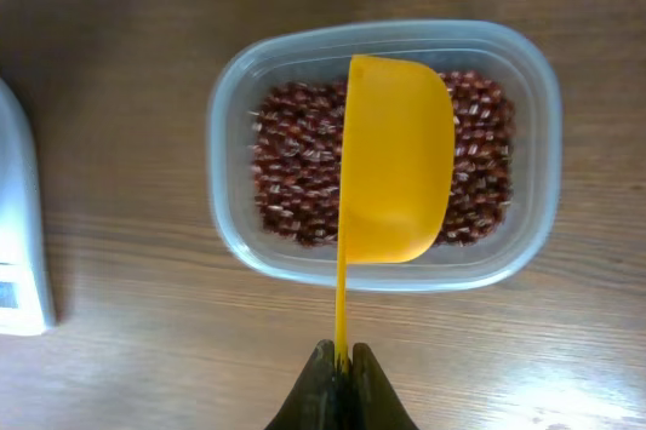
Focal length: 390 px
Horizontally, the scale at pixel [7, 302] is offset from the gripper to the left.
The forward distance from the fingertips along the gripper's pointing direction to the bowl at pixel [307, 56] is 5in.
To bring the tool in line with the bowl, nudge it left.
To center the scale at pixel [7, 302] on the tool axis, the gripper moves 11in to the left and 5in down.
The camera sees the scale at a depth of 12in.
